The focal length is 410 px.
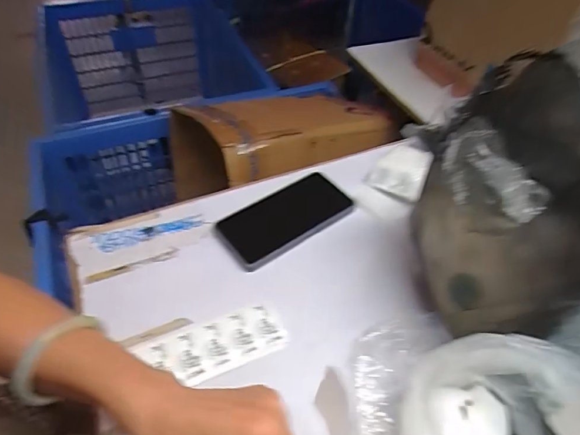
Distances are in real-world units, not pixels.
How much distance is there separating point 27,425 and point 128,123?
32.83 inches

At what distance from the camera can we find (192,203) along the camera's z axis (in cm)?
50.4

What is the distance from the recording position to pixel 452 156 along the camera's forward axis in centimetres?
34.4

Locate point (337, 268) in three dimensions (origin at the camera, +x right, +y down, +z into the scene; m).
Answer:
(0.053, 0.057, 0.461)

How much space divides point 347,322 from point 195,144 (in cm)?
86.6

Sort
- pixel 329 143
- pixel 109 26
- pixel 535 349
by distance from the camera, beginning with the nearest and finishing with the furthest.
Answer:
1. pixel 535 349
2. pixel 329 143
3. pixel 109 26

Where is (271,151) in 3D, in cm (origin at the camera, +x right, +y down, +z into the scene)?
(-3.5, -12.7, 79.0)

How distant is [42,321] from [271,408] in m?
0.175

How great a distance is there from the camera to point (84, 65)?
161.1 cm

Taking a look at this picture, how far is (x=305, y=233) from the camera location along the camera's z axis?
0.480 meters

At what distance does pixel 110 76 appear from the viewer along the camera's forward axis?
67.22 inches

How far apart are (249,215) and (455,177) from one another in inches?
9.40

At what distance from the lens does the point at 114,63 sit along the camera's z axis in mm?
1696

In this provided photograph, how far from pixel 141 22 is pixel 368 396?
1833 mm

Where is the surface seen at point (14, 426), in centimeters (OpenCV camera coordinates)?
(-25.2, 19.1, 37.5)

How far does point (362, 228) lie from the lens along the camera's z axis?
0.498m

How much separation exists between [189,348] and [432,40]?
2.561 feet

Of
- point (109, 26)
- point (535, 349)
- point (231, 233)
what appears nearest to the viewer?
point (535, 349)

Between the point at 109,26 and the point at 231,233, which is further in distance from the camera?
the point at 109,26

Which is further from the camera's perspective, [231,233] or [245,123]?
[245,123]

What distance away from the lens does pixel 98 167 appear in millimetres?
1143

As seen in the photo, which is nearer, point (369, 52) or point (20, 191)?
point (369, 52)

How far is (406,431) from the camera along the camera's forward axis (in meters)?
0.286
